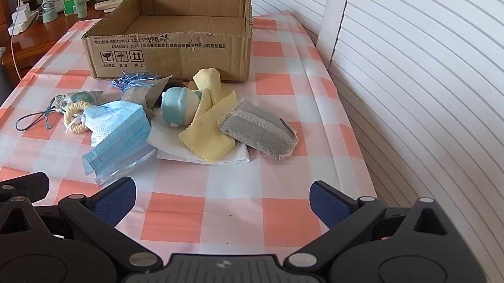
Operator: Down or up in the picture: which way must the open cardboard box at column 174, row 44 go to end up at the yellow cloth at column 211, row 131?
Robot: down
Operator: Does the pale blue plush measure narrower than 1 inch?
Robot: no
Operator: What camera-frame translation would place the pale blue plush at column 178, row 107 exactly where the open cardboard box at column 174, row 44 is (left/right, up/down, forward/back)? Roughly is fine.
Robot: left: 1 inch, then up: 3 inches, then forward: 2 inches
